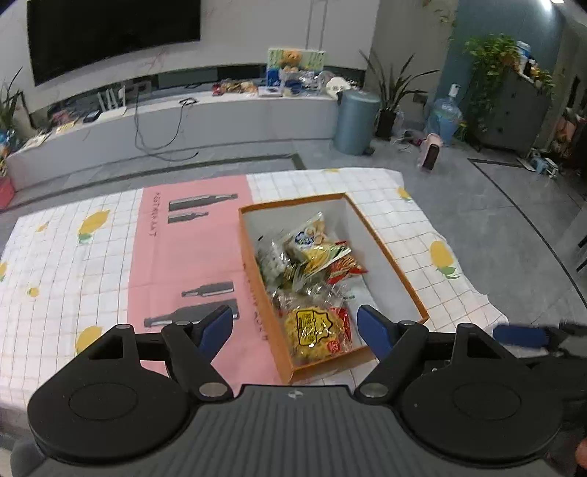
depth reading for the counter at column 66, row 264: 457 mm
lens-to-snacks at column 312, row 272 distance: 480 mm
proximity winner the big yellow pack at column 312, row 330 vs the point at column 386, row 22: the big yellow pack at column 312, row 330
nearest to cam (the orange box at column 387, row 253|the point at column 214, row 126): the orange box at column 387, row 253
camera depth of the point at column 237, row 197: 650 mm
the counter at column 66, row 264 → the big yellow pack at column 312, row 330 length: 556 mm
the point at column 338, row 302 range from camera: 447 mm
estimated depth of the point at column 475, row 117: 1996 mm
